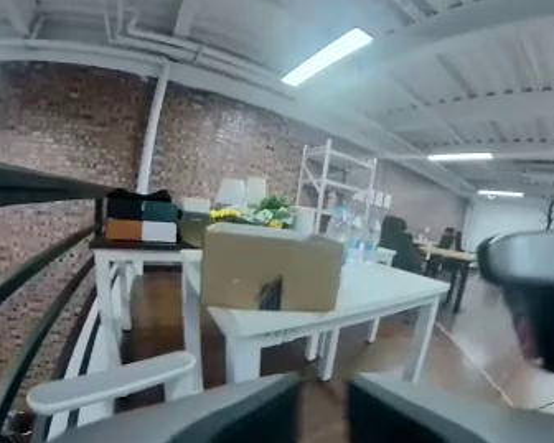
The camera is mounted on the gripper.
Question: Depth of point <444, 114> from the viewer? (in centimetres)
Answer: 319.0 centimetres

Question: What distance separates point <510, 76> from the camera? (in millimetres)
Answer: 1999 millimetres

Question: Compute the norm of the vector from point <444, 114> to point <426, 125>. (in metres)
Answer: 0.376 metres

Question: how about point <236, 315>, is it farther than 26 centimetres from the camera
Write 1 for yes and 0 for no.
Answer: 1

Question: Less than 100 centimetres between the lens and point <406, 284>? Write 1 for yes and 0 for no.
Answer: 1

